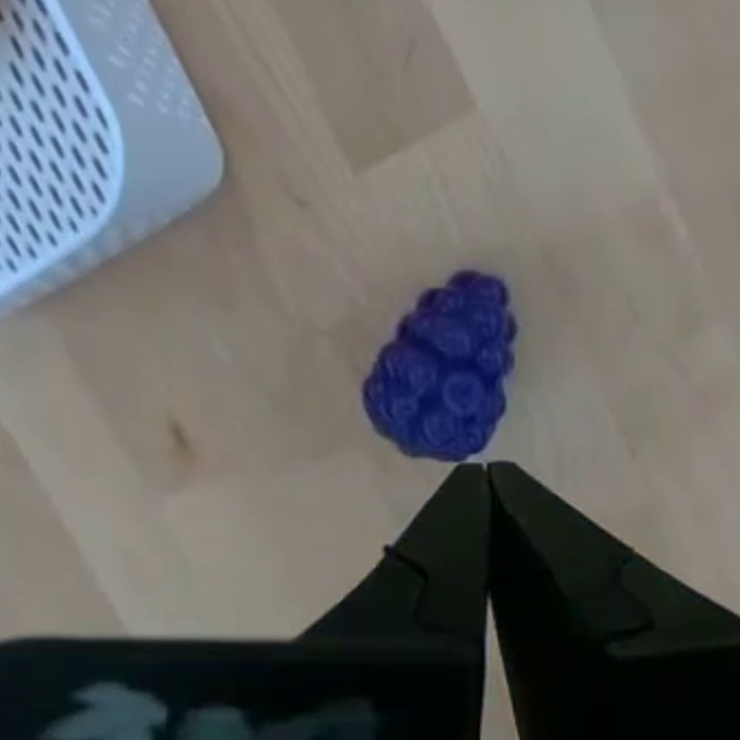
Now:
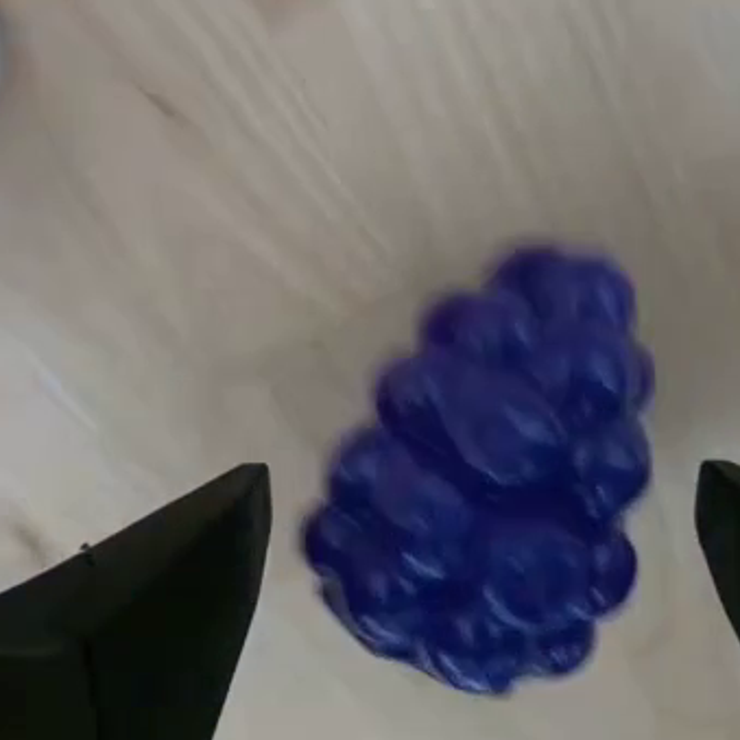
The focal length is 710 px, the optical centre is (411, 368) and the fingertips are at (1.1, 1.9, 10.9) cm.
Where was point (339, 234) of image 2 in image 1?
[378, 264]
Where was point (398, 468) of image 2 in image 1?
[407, 357]
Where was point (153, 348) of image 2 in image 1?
[274, 318]
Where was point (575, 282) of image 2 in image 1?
[483, 283]
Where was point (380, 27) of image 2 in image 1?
[403, 173]
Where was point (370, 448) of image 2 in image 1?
[395, 350]
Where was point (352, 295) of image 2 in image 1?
[382, 295]
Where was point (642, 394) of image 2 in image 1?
[510, 335]
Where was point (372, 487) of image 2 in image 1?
[397, 363]
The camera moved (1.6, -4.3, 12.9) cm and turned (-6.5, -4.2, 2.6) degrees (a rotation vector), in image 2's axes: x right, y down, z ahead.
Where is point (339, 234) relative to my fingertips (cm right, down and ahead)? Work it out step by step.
In image 1: (378, 264)
Lens distortion: small
With the camera's turn undone = (378, 264) rotated by (6.5, 4.2, -2.6) degrees = (423, 181)
Shift in x = 423 - 339 = 84 px
Pixels from centre = 423 - 411 = 12 px
Depth = (focal length · move right - pixels from centre · move ahead) / shift = (710 · 1.6 - 12 · 12.9) / 84 = (1136 - 154.8) / 84 = 981.2 / 84 = 11.7 cm
Right of the camera = (x - centre x) · depth / focal length = (339 - 411) · 11.7 / 710 = -1.2 cm
Down from the camera = (y - centre y) · depth / focal length = (234 - 368) · 11.7 / 710 = -2.2 cm
From the fingertips = (right, down, depth) - fingertips = (-1.2, -2.2, 11.7) - (1.1, 1.9, 10.9) = (-2.3, -4.1, 0.8) cm
Would closing now pinch that exact spot? no
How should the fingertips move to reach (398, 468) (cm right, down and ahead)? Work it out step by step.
In image 1: (407, 357)
Lens distortion: small
With the camera's turn undone = (407, 357) rotated by (6.5, 4.2, -2.6) degrees = (457, 275)
Shift in y = 275 - 468 = -193 px
Pixels from centre = 275 - 368 = -93 px
Depth = (focal length · move down - pixels from centre · move ahead) / shift = (710 · (-4.3) - (-93) · 12.9) / (-193) = (-3053 - (-1199.7)) / (-193) = -1853.3 / (-193) = 9.6 cm
Right of the camera = (x - centre x) · depth / focal length = (398 - 411) · 9.6 / 710 = -0.2 cm
Down from the camera = (y - centre y) · depth / focal length = (468 - 368) · 9.6 / 710 = 1.4 cm
From the fingertips = (right, down, depth) - fingertips = (-0.2, 1.4, 9.6) - (1.1, 1.9, 10.9) = (-1.3, -0.5, -1.3) cm
Would closing now pinch that exact spot? yes
